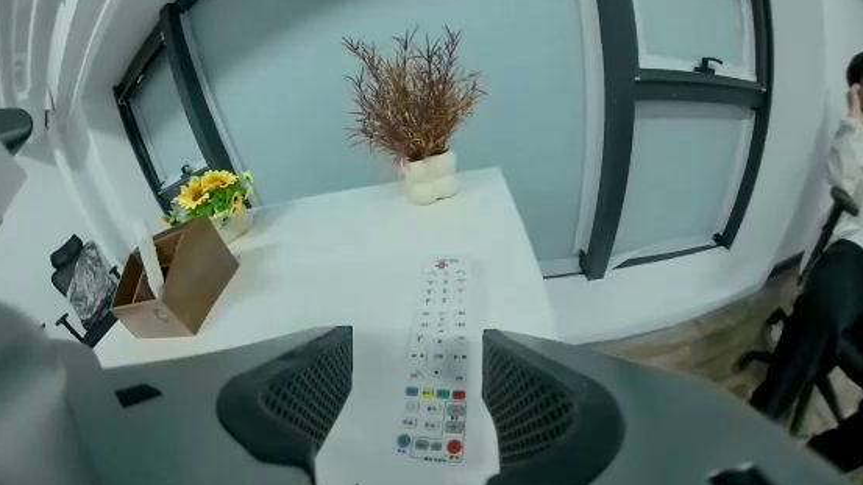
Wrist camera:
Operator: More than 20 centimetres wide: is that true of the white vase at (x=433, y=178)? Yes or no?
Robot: No
